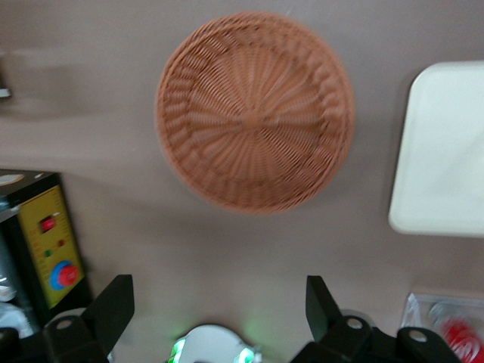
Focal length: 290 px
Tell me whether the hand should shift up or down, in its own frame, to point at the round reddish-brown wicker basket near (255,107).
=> up
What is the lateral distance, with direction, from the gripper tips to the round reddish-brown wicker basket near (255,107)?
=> right: 3.3 centimeters
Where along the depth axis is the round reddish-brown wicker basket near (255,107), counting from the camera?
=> 46.2 centimeters
